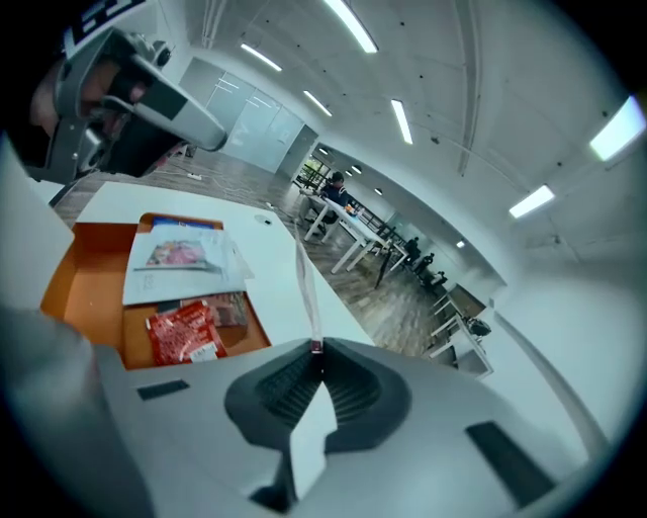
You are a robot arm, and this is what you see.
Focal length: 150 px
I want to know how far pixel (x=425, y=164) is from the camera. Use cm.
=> 330.1
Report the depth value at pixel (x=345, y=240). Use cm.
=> 382.7
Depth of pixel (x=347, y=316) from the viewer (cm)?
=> 39.2
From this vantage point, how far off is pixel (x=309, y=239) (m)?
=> 2.543
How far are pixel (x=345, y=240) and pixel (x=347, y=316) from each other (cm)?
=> 353.7
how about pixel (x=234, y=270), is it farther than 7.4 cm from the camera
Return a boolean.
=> True
